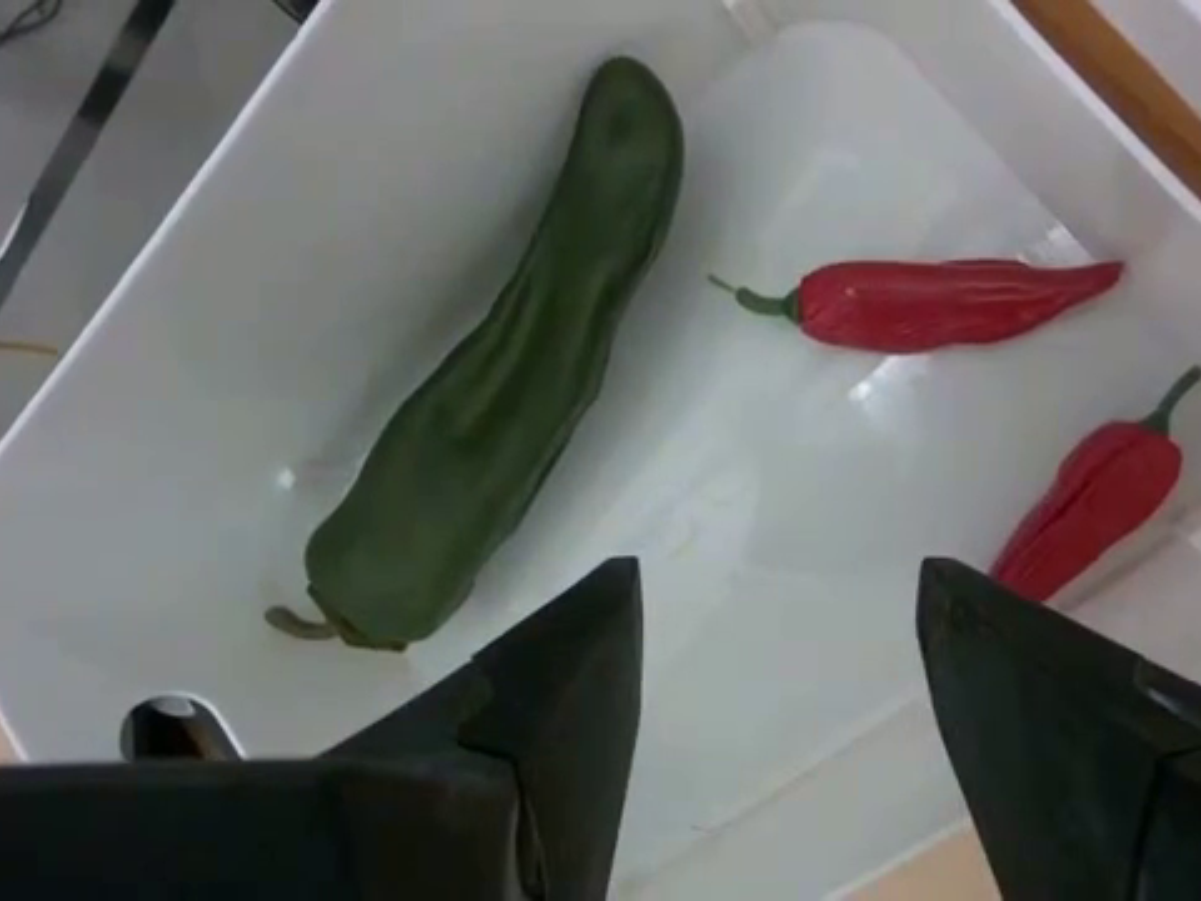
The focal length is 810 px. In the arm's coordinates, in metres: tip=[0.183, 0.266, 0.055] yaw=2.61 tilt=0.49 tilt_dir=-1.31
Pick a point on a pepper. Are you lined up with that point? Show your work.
Pepper: pixel (894, 309)
Spot straight below the gripper: (861, 549)
Offset right in the image ≈ 0.008 m
Offset up in the image ≈ 0.046 m
Image right, in the arm's axes = (cos(yaw), sin(yaw)) = (cos(2.61), sin(2.61)) = (-0.862, 0.507)
Image up, in the arm's axes = (-sin(yaw), cos(yaw)) = (-0.507, -0.862)
Move = offset right × image right + offset up × image up = 0.008 × (-0.862, 0.507) + 0.046 × (-0.507, -0.862) = (-0.030, -0.036) m
New position = tip + move = (0.183, 0.266) + (-0.030, -0.036) = (0.153, 0.230) m
Distance to move = √((-0.030)² + (-0.036)²) = 0.047 m
Lined up (within 0.02 m)? 0.047 ≥ 0.02, so no
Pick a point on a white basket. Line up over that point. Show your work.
White basket: pixel (784, 464)
Spot straight below the gripper: (861, 549)
Offset right in the image ≈ -0.016 m
Offset up in the image ≈ 0.017 m
Image right, in the arm's axes = (cos(yaw), sin(yaw)) = (cos(2.61), sin(2.61)) = (-0.862, 0.507)
Image up, in the arm's axes = (-sin(yaw), cos(yaw)) = (-0.507, -0.862)
Move = offset right × image right + offset up × image up = -0.016 × (-0.862, 0.507) + 0.017 × (-0.507, -0.862) = (0.005, -0.023) m
New position = tip + move = (0.183, 0.266) + (0.005, -0.023) = (0.188, 0.243) m
Distance to move = √(0.005² + (-0.023)²) = 0.024 m
Lined up to begin with (within 0.02 m)? 0.024 ≥ 0.02, so no
